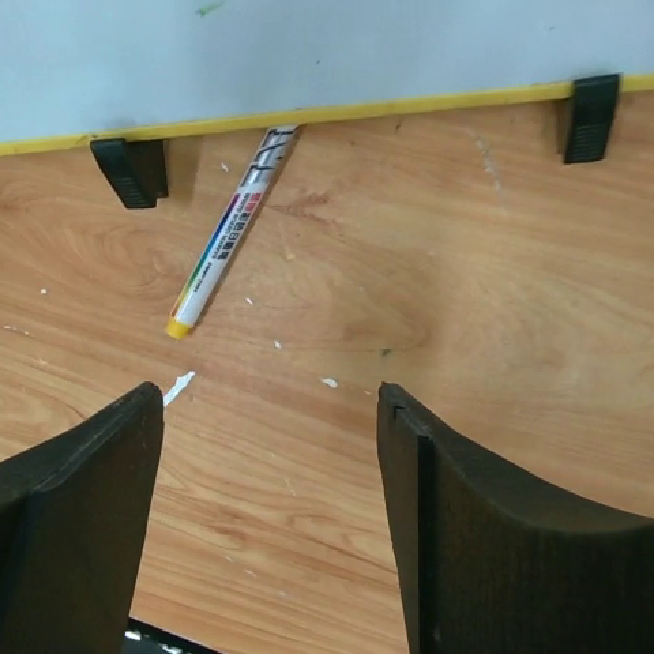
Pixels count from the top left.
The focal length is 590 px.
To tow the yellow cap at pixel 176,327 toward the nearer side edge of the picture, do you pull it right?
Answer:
no
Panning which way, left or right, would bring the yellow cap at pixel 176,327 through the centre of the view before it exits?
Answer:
left
